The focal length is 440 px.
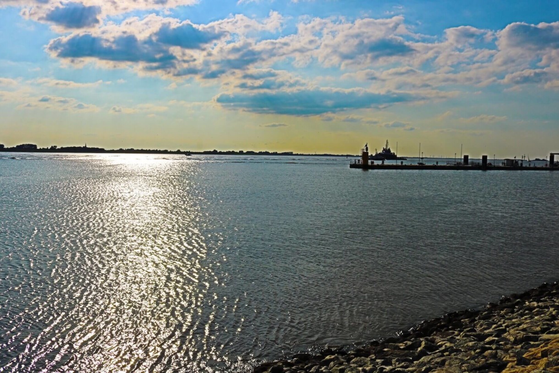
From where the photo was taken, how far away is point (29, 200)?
41312 mm

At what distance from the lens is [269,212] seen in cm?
3469

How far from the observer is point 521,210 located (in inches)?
1500

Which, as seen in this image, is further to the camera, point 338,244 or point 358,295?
point 338,244

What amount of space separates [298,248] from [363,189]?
38.7 meters

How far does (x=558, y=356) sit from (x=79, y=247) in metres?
20.1

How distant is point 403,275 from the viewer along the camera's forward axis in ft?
56.0

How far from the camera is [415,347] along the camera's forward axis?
32.5 feet

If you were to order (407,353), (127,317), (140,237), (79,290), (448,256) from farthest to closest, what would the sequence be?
(140,237)
(448,256)
(79,290)
(127,317)
(407,353)

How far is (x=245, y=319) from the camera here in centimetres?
1266

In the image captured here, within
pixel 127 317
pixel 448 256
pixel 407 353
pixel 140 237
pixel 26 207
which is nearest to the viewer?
pixel 407 353

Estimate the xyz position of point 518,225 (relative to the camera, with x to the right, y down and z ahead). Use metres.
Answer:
(16.16, 2.66, 29.89)

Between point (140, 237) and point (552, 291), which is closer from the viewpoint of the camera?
point (552, 291)

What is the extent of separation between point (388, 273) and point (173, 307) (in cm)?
848

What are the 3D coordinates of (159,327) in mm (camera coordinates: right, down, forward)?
(-3264, 3830, 12016)

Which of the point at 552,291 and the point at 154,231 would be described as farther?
the point at 154,231

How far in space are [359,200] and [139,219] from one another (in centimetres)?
2287

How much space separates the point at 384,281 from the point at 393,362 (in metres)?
7.43

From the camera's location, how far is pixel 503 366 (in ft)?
25.8

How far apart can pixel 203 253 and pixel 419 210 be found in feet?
75.3

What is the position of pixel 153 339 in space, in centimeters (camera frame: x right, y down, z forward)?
(-320, 390, 1128)

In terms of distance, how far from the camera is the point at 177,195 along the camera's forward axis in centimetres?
4866

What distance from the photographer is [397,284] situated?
630 inches
